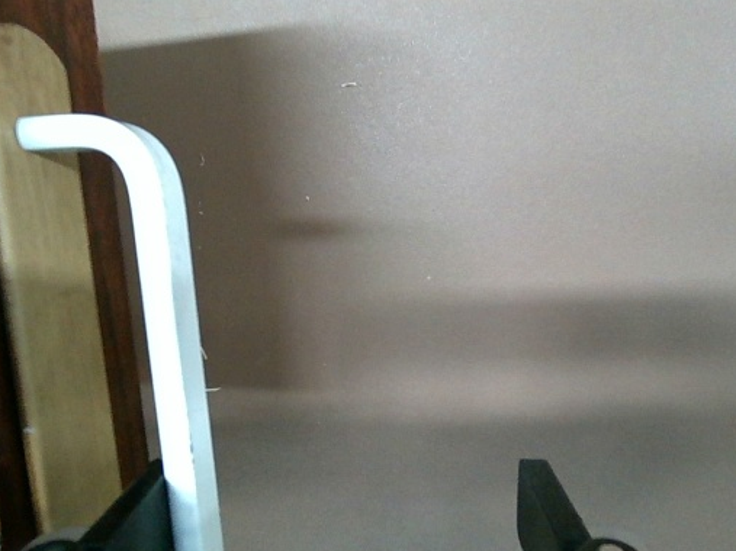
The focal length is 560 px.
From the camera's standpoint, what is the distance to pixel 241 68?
0.869 feet

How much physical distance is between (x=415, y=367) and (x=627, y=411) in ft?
0.33

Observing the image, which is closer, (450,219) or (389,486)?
(450,219)

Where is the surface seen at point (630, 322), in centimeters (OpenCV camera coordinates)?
(12.0, 2.1, 25.1)

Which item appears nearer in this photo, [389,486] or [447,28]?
[447,28]

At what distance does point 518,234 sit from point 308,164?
10.3 cm

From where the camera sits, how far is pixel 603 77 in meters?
0.24

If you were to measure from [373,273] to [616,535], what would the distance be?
0.17m

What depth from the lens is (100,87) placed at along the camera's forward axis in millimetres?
167

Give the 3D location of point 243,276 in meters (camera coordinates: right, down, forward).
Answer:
(-0.062, 0.000, 0.282)

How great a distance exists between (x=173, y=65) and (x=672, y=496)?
0.31 m

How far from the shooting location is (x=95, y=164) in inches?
6.64

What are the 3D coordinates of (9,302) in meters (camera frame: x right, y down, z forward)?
(-0.086, 0.006, 0.137)

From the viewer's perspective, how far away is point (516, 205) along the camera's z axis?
252mm

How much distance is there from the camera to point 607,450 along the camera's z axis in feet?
0.86

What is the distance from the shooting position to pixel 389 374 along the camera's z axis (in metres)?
0.28

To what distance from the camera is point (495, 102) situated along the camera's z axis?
0.808ft

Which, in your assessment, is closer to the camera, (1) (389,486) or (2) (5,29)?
(2) (5,29)

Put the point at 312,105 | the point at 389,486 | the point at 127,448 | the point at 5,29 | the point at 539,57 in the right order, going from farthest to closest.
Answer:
the point at 389,486 → the point at 312,105 → the point at 539,57 → the point at 127,448 → the point at 5,29

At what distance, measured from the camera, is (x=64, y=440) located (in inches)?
5.83

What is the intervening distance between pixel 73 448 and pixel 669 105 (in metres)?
0.25

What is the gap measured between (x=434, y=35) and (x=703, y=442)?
223 millimetres

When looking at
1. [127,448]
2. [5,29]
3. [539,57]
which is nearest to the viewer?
[5,29]
